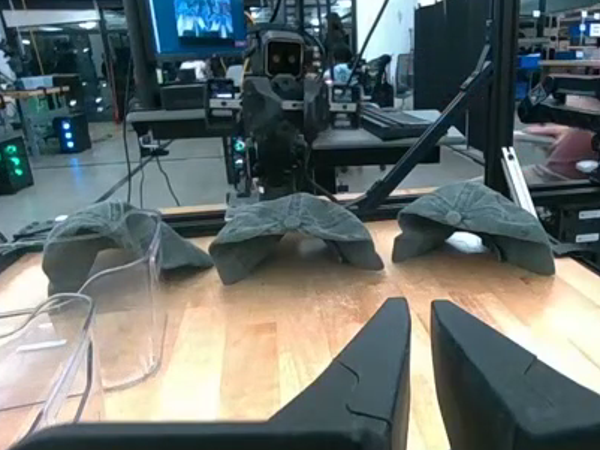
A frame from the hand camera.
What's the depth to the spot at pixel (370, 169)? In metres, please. Roughly 1.16 m from the viewpoint.
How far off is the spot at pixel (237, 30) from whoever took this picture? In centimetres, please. 156 cm.
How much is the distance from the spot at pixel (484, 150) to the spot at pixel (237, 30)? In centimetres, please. Roughly 105 cm.
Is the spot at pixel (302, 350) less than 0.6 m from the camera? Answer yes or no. yes
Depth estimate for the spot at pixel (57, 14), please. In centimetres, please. It's about 544 cm away.
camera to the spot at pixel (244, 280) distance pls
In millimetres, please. Maybe 593 mm.
